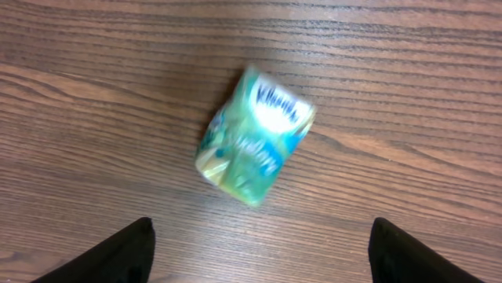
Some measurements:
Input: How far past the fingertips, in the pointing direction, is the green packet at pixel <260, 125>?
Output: 6.8 cm
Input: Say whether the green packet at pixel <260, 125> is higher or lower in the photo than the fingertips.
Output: higher
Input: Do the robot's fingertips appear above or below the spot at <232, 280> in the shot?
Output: above
